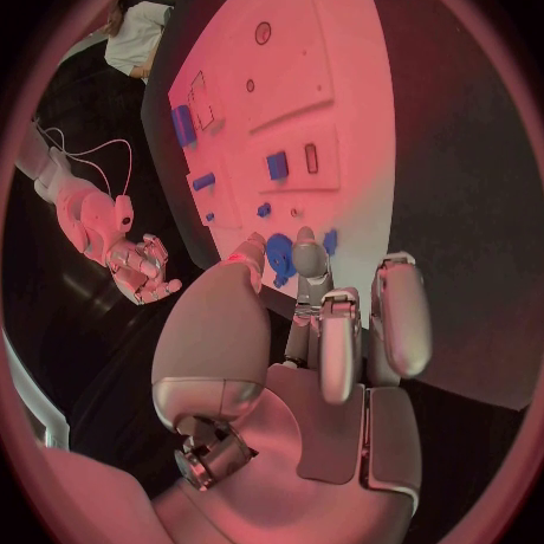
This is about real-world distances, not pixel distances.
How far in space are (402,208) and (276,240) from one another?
165 millimetres

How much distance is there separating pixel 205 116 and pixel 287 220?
6.90 inches

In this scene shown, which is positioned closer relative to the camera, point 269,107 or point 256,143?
point 269,107

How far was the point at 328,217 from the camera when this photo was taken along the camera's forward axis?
171 mm

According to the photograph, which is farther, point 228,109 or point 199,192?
point 199,192

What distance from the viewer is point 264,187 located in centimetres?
20.2

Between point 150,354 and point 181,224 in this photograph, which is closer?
point 181,224

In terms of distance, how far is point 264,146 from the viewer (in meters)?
0.169

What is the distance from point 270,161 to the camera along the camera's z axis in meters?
0.153

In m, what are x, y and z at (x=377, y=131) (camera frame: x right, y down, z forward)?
(0.089, -0.096, 0.097)

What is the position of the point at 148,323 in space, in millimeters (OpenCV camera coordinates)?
(-862, 283, 903)

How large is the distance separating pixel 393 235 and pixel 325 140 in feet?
0.330

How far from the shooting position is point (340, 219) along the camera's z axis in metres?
0.163

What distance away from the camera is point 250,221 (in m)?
0.264

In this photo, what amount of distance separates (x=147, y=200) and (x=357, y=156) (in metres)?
1.121

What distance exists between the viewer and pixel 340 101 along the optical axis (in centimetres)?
10.2

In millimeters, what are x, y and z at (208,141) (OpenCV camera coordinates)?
(-109, -177, 227)

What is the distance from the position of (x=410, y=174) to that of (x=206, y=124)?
254 millimetres

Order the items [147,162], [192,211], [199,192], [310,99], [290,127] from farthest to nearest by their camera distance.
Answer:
[147,162] → [192,211] → [199,192] → [290,127] → [310,99]

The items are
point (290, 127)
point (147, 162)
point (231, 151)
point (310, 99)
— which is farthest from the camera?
point (147, 162)

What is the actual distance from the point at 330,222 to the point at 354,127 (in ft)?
0.287

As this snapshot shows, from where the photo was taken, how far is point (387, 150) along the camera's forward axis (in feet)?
0.328

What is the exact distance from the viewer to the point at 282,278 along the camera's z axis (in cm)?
25.8
